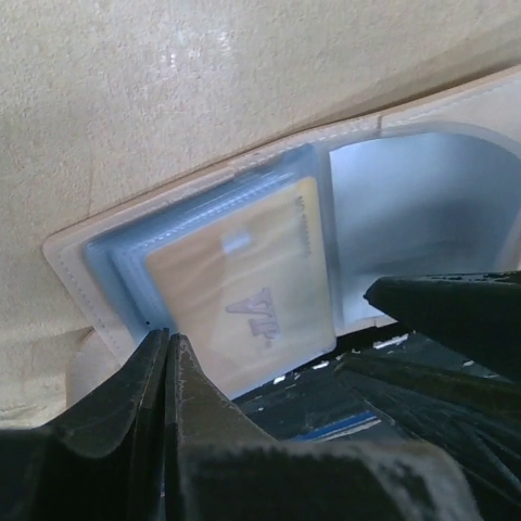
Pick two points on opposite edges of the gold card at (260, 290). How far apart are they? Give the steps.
Actual span ≈ 5.4 cm
Edge pixels: (180, 331), (325, 258)
Span in pixels = √((325 − 180)² + (331 − 258)²) = 162 px
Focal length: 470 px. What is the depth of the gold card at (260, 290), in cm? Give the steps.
Depth = focal length × actual span / span in pixels = 470 × 5.4 / 162 = 15.7 cm
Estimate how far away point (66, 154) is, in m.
0.117
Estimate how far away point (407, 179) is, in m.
0.149
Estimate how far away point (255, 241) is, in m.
0.140
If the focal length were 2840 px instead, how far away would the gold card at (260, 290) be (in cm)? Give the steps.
Depth = focal length × actual span / span in pixels = 2840 × 5.4 / 162 = 94.7 cm
